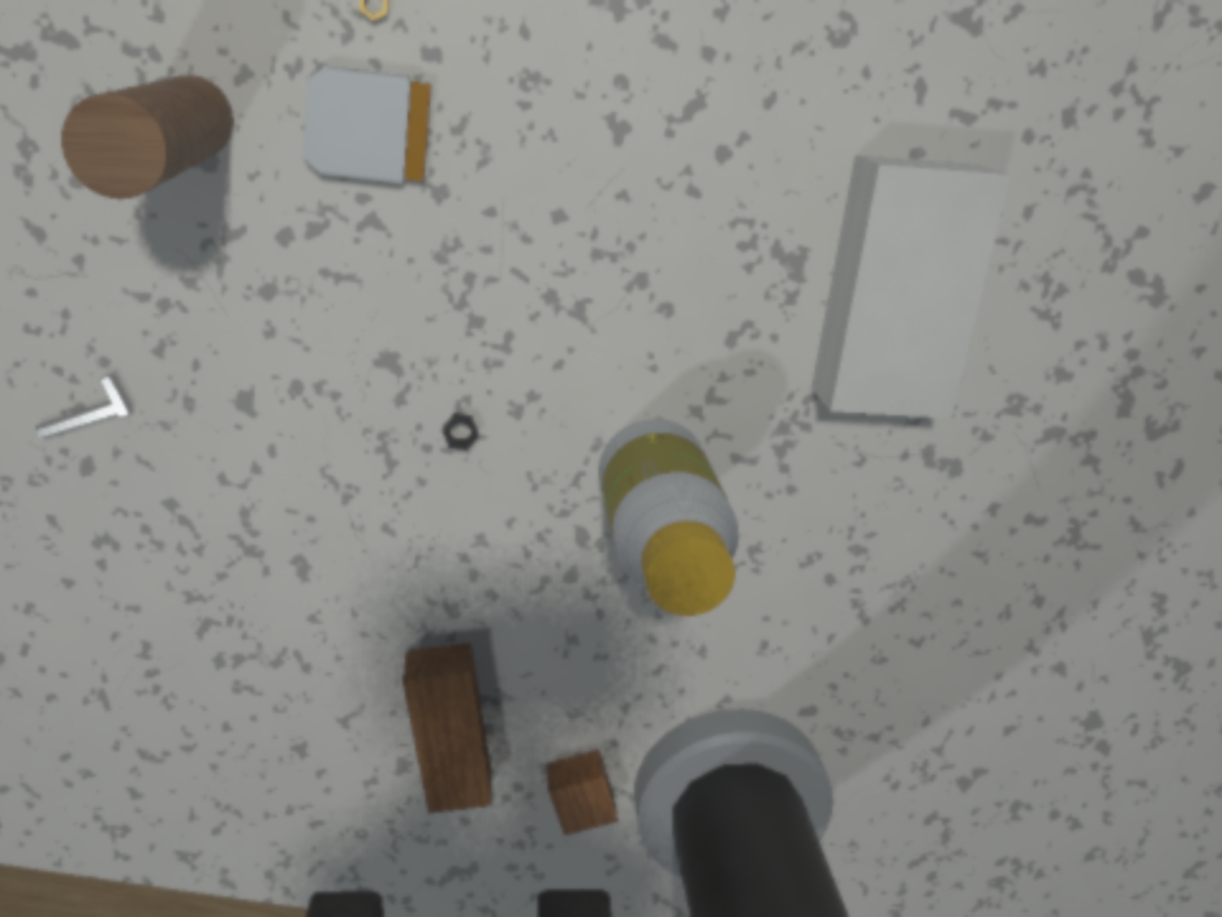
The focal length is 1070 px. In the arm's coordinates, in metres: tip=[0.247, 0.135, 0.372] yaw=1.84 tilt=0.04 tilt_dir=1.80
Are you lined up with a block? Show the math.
Block: at (907, 284)
Where the gripper would land: (478, 315)
Gap right in the picture ~ 0.156 m
Gap up in the picture ~ 0.015 m
Picture right, in the arm's axes = (cos(yaw), sin(yaw)) = (cos(1.84), sin(1.84)) = (-0.266, 0.964)
Picture up, in the arm's axes = (-sin(yaw), cos(yaw)) = (-0.964, -0.266)
Move = gap right * picture right + gap up * picture up = 0.156 * (-0.266, 0.964) + 0.015 * (-0.964, -0.266) = (-0.056, 0.146) m
Goal = tip + move = (0.247, 0.135) + (-0.056, 0.146) = (0.191, 0.281) m
Distance to move = sqrt((-0.056)**2 + 0.146**2) = 0.156 m
Lined up (within 0.02 m)? 0.156 >= 0.02, so no
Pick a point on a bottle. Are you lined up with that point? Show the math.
Bottle: at (668, 515)
Where the gripper would land: (478, 315)
Gap right in the picture ~ 0.064 m
Gap up in the picture ~ -0.052 m
Picture right, in the arm's axes = (cos(yaw), sin(yaw)) = (cos(1.84), sin(1.84)) = (-0.266, 0.964)
Picture up, in the arm's axes = (-sin(yaw), cos(yaw)) = (-0.964, -0.266)
Move = gap right * picture right + gap up * picture up = 0.064 * (-0.266, 0.964) + (-0.052) * (-0.964, -0.266) = (0.033, 0.076) m
Goal = tip + move = (0.247, 0.135) + (0.033, 0.076) = (0.280, 0.211) m
Distance to move = sqrt(0.033**2 + 0.076**2) = 0.083 m
Lined up (within 0.02 m)? 0.083 >= 0.02, so no
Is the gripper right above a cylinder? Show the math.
Cylinder: at (146, 133)
Where the gripper would land: (478, 315)
Gap right in the picture ~ -0.088 m
Gap up in the picture ~ 0.078 m
Picture right, in the arm's axes = (cos(yaw), sin(yaw)) = (cos(1.84), sin(1.84)) = (-0.266, 0.964)
Picture up, in the arm's axes = (-sin(yaw), cos(yaw)) = (-0.964, -0.266)
Move = gap right * picture right + gap up * picture up = -0.088 * (-0.266, 0.964) + 0.078 * (-0.964, -0.266) = (-0.052, -0.106) m
Goal = tip + move = (0.247, 0.135) + (-0.052, -0.106) = (0.195, 0.029) m
Distance to move = sqrt((-0.052)**2 + (-0.106)**2) = 0.118 m
Lined up (within 0.02 m)? 0.118 >= 0.02, so no
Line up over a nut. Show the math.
Nut: at (459, 441)
Where the gripper would land: (478, 315)
Gap right in the picture ~ -0.009 m
Gap up in the picture ~ -0.050 m
Picture right, in the arm's axes = (cos(yaw), sin(yaw)) = (cos(1.84), sin(1.84)) = (-0.266, 0.964)
Picture up, in the arm's axes = (-sin(yaw), cos(yaw)) = (-0.964, -0.266)
Move = gap right * picture right + gap up * picture up = -0.009 * (-0.266, 0.964) + (-0.050) * (-0.964, -0.266) = (0.051, 0.005) m
Goal = tip + move = (0.247, 0.135) + (0.051, 0.005) = (0.298, 0.140) m
Distance to move = sqrt(0.051**2 + 0.005**2) = 0.051 m
Lined up before the move (within 0.02 m)? 0.051 >= 0.02, so no
